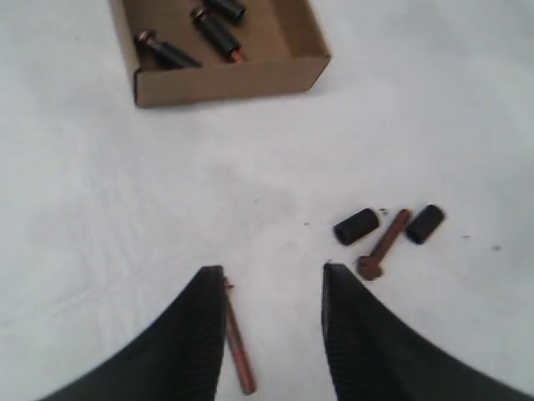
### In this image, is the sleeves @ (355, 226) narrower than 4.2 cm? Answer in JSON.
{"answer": true}

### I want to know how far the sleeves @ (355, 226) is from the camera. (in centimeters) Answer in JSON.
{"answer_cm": 31.8}

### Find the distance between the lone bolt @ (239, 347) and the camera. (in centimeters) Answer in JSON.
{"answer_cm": 27.0}

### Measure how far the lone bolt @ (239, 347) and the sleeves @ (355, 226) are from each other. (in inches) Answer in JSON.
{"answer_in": 4.9}

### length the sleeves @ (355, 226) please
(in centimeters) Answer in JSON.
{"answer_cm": 3.8}

